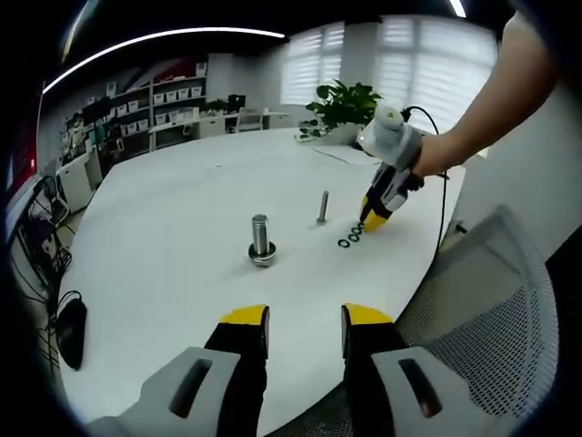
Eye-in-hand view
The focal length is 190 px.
In this photo, of the stud located at <322, 207> and the point at <336, 106>, the more distant one is the point at <336, 106>.
The depth of the thick bolt located at <262, 238> is 22 cm.
Between the point at <416, 160> and the point at <366, 107>, the greater distance from the camera belongs to the point at <366, 107>.
